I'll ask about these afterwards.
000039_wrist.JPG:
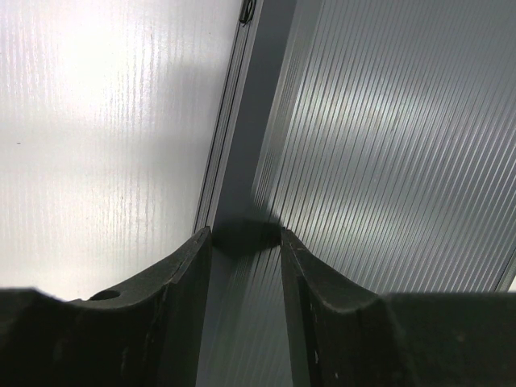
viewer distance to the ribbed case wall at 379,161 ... 15.8 cm.
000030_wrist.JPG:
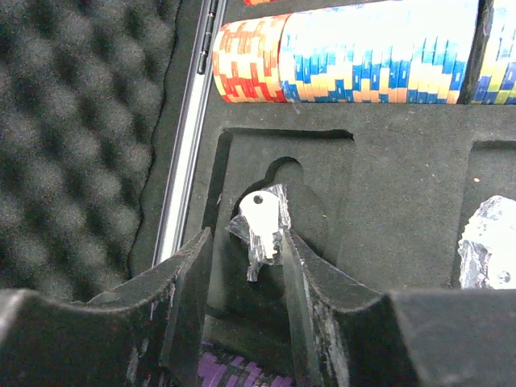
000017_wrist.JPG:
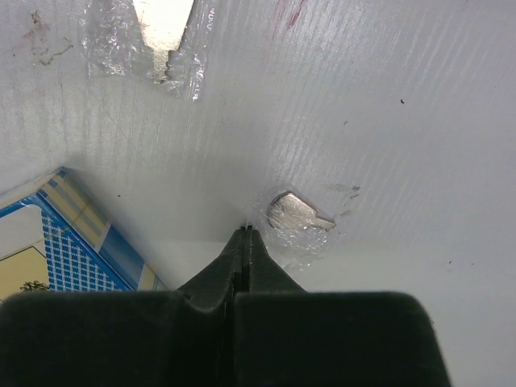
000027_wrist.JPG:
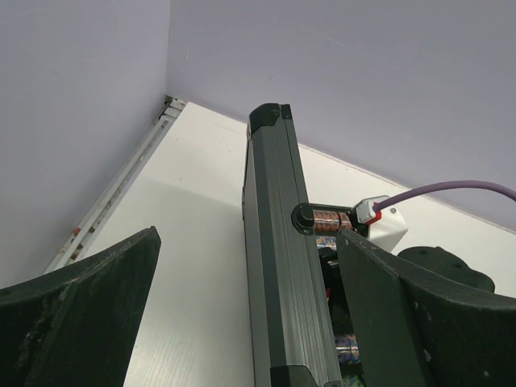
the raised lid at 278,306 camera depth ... 23.7 cm.
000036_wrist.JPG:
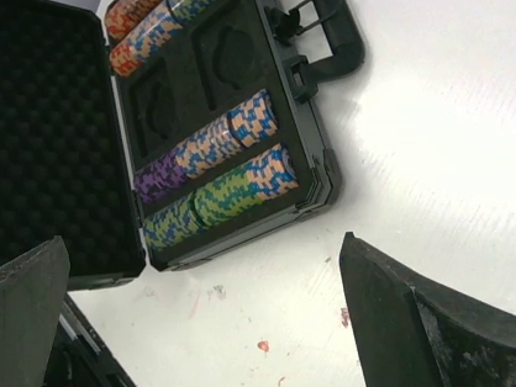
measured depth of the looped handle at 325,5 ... 42.4 cm.
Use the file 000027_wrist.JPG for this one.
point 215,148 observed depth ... 65.5 cm.
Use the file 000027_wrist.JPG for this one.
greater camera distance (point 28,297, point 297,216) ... Point 297,216.
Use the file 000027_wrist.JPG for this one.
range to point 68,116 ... 40.1 cm.
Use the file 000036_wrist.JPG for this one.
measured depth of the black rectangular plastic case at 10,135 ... 46.4 cm.
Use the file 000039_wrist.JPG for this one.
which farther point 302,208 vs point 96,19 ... Point 96,19.
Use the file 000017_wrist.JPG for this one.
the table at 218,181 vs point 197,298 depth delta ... 6.2 cm.
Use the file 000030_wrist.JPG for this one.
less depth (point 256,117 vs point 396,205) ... Point 396,205.
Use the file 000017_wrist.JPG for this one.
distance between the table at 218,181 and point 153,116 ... 3.7 cm.
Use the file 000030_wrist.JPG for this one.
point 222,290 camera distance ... 15.9 cm.
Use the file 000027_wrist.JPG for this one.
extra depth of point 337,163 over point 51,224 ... 28.9 cm.
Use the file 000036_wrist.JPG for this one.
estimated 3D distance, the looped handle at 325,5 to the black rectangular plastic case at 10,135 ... 32.5 cm.
